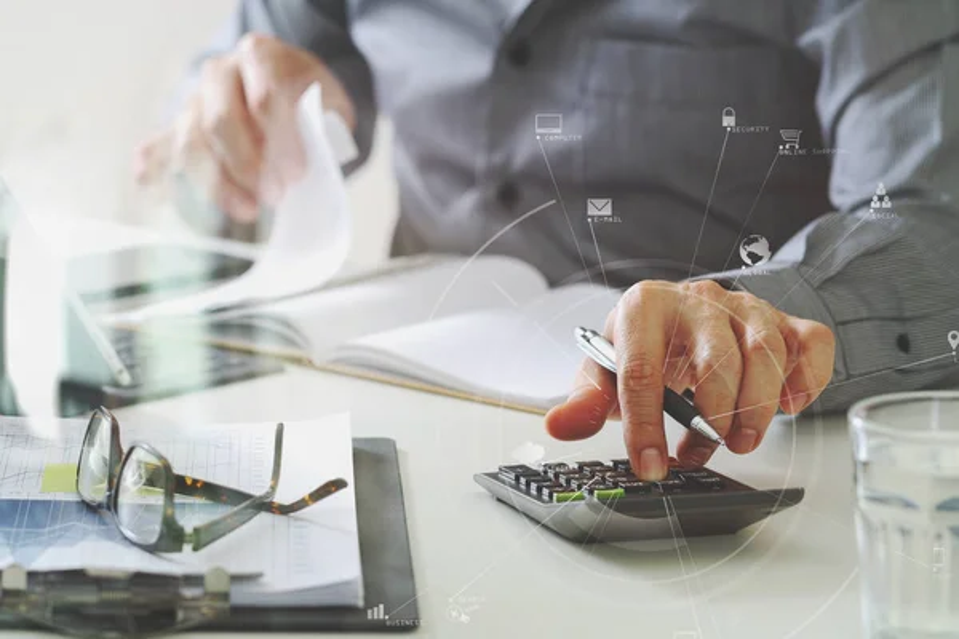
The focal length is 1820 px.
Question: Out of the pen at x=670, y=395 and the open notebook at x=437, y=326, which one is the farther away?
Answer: open notebook

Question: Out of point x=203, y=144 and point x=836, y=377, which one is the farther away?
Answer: point x=203, y=144

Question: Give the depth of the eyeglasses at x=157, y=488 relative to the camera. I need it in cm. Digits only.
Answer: 100

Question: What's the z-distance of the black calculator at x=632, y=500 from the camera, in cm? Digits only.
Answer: 97

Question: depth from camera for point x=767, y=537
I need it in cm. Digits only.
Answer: 99

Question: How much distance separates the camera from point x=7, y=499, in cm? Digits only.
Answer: 102

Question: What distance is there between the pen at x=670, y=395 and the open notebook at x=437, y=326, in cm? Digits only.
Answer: 25

